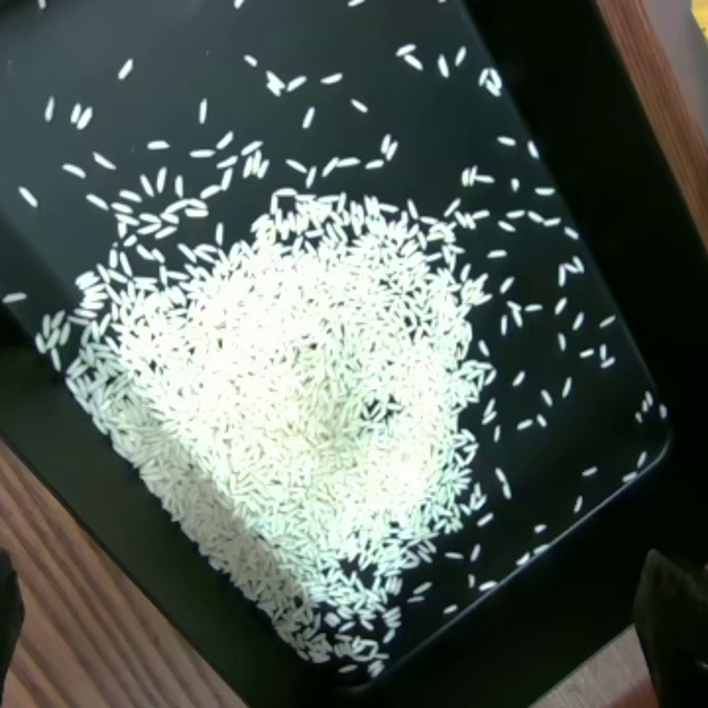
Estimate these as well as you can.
Q: How big a vertical shift, in the gripper frame, aims the gripper at the black tray at <539, 626>?
(A) 110 millimetres up
(B) 110 millimetres down
A: B
Q: How far forward, along the gripper's axis, is the black tray at <539, 626> from the tips of the jaws?
(A) 9 millimetres
(B) 41 millimetres
(C) 87 millimetres
(D) 20 millimetres
A: C
Q: so is the black tray at <539, 626> left of the tool tip or what
(A) No
(B) Yes
A: A
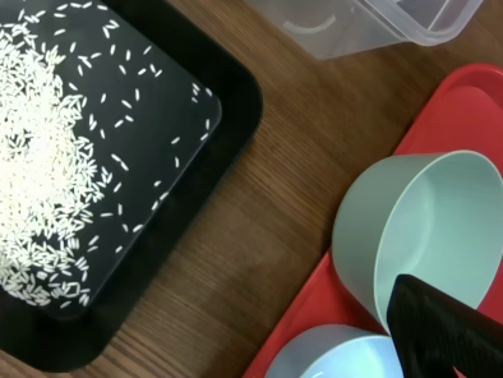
Q: How big a vertical shift, in the gripper frame, aims the gripper at the black tray at <56, 340>?
(A) 120 millimetres up
(B) 120 millimetres down
A: B
Q: How far forward, along the gripper's axis, is the black tray at <56, 340> from the tips of the jaws?
(A) 85 millimetres
(B) 39 millimetres
A: A
Q: so is the black tray at <56, 340> left of the tool tip or what
(A) Yes
(B) No
A: A
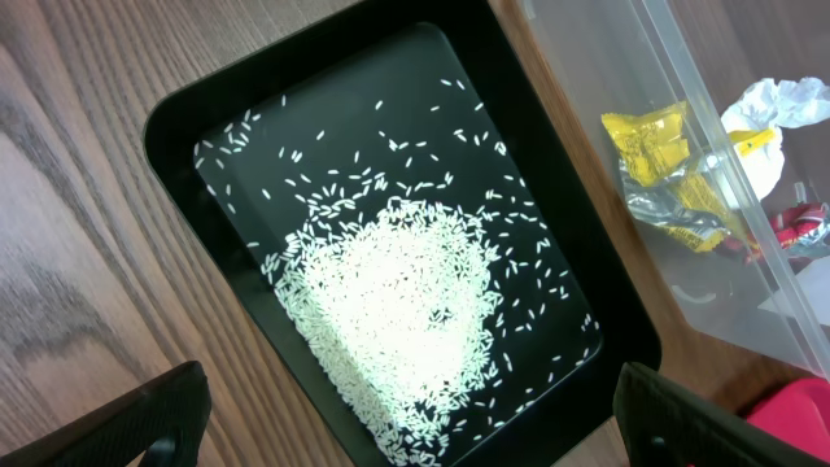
Q: How big a vertical shift, in the gripper frame, aims the gripper at the black tray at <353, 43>?
(A) 65 millimetres up
(B) 65 millimetres down
A: A
Q: How far forward, along the gripper's axis, is the black tray from the tips of the jaws?
(A) 323 millimetres
(B) 974 millimetres
(C) 186 millimetres
(D) 561 millimetres
A: C
Q: so is the black tray left of the tool tip or what
(A) No
(B) Yes
A: B
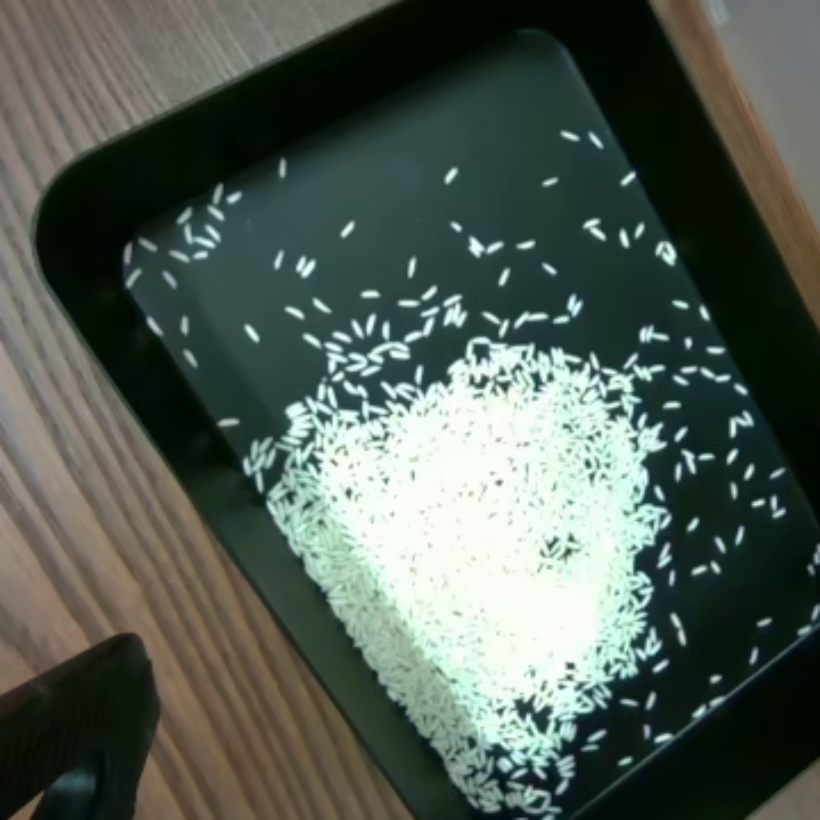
Q: How big a vertical shift, in the gripper frame, aims the gripper at the black tray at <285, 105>?
(A) 58 millimetres up
(B) 58 millimetres down
A: A
Q: How far forward, along the gripper's axis, is the black tray from the tips of the jaws?
(A) 161 millimetres
(B) 84 millimetres
A: A
Q: so is the black tray left of the tool tip or what
(A) Yes
(B) No
A: A
